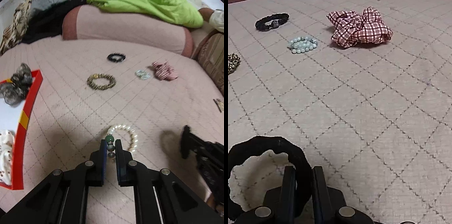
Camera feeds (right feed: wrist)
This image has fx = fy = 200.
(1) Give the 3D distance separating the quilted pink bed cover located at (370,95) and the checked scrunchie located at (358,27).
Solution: Approx. 10.5 cm.
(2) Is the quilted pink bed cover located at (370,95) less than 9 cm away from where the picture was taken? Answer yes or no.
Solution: No.
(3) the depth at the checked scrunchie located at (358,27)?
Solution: Approx. 24.9 cm.
